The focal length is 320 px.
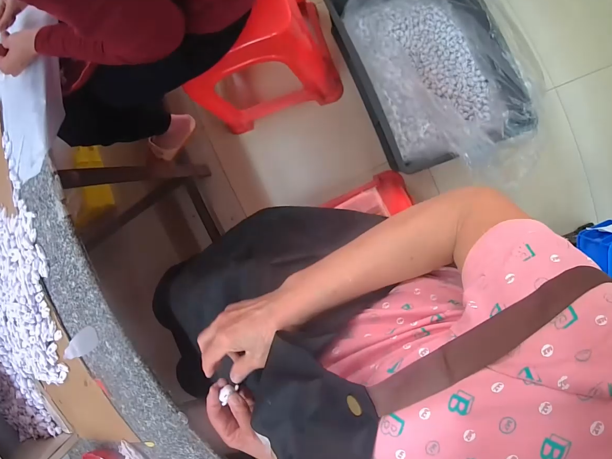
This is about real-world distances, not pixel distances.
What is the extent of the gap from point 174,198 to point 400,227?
3.133 ft

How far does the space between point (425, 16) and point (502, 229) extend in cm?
89.3

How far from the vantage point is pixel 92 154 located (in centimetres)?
105.9

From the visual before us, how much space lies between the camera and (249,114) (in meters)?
0.889

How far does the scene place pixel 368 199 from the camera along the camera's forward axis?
51.2 centimetres

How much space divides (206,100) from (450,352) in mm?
720

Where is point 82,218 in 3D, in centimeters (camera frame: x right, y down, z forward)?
(-88.2, -4.3, 103.8)

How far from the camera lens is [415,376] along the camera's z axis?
16.6 cm

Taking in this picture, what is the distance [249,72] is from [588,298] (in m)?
1.054

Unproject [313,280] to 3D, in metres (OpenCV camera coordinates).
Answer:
(0.007, 0.049, 0.305)

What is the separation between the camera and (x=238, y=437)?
1.073 feet

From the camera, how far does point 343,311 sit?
30.8 centimetres

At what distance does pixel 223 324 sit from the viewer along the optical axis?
0.319m

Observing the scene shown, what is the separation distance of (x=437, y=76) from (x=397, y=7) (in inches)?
10.12

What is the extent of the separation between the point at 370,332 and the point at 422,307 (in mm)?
55

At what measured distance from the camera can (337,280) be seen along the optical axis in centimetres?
29.5

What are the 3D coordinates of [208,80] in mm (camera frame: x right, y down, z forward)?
(-208, -305, 594)

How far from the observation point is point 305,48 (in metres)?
0.639
